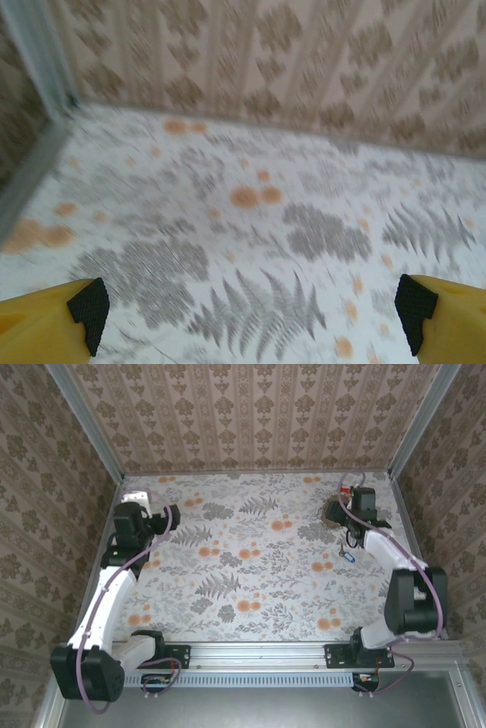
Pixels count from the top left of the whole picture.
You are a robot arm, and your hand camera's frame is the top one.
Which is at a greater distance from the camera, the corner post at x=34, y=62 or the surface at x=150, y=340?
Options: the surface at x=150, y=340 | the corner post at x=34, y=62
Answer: the corner post at x=34, y=62
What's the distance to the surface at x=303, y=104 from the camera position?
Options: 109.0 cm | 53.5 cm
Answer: 53.5 cm
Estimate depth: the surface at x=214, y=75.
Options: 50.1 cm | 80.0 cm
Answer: 50.1 cm
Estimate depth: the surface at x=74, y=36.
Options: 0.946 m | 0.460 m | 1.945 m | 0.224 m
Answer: 0.460 m
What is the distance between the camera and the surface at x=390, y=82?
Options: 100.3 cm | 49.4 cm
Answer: 49.4 cm
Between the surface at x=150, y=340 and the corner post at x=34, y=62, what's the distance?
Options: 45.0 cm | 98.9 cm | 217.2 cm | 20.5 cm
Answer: 45.0 cm
